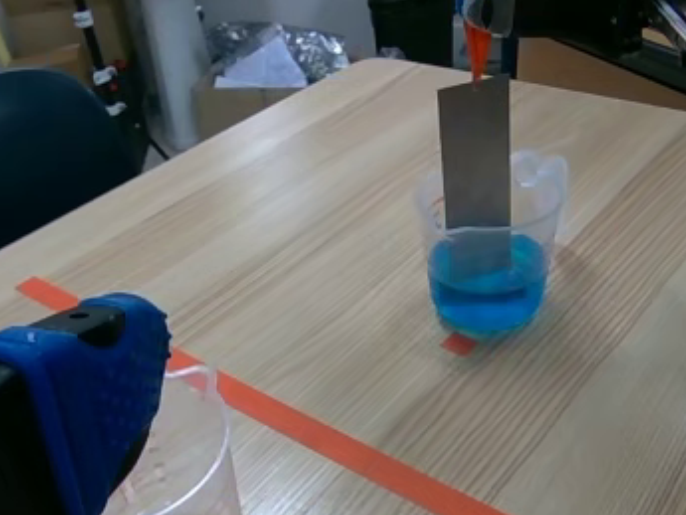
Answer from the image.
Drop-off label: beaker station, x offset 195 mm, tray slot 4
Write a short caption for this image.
Grey plate dipped in blue liquid
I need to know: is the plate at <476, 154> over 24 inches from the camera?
Nope
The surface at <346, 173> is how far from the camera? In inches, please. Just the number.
29
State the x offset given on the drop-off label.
The x offset on the label is 195 mm.
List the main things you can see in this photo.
There is a wood-grain table, a clear cup of blue liquid, a flat grey plate, another clear cup, orange tape, part of a blue and black gripper, a dark chair and a cardboard box.
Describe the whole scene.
A thin grey plate is held upright from above with its lower end in a clear cup of blue liquid on a wood-grain table. Another clear cup sits in the foreground beside a blue and black gripper part, and a strip of orange tape crosses the table. A dark chair and a cardboard box with crumpled silvery material are in the background.
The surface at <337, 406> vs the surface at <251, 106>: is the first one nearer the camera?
Yep
